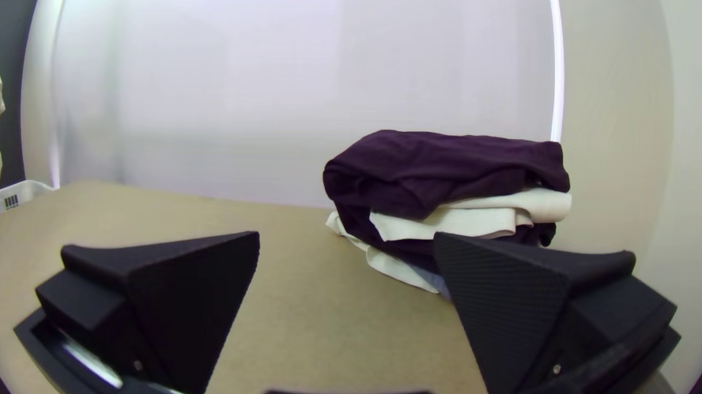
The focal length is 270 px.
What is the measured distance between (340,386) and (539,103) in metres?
0.748

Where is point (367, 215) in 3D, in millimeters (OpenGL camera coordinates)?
(21, -24, -355)

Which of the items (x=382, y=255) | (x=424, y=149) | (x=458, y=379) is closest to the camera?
(x=458, y=379)

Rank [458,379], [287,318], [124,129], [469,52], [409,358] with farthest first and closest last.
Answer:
[124,129] > [469,52] > [287,318] > [409,358] > [458,379]

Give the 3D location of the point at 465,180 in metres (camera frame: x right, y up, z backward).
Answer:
(0.120, 0.016, -0.268)

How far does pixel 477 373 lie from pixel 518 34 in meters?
0.730

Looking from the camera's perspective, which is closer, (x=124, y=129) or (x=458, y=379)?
(x=458, y=379)

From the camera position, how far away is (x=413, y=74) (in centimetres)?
56.4

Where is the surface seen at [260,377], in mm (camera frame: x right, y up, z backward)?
(-74, -154, -181)

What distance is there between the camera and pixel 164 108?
60.8 centimetres

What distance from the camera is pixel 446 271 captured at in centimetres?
9.8

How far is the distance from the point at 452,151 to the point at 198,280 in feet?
0.951

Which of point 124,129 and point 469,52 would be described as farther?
point 124,129

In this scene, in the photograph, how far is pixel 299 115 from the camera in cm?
60.6

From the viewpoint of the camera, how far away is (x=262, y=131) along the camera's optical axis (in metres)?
0.620

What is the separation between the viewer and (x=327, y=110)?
60.0 centimetres

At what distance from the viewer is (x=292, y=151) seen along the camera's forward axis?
24.89 inches

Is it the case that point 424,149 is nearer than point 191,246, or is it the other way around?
point 191,246

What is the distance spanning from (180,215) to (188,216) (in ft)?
0.063

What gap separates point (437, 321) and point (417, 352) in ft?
0.169

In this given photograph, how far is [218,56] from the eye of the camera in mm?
563

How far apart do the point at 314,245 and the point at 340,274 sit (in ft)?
0.286

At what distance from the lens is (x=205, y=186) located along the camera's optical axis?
66.7 cm
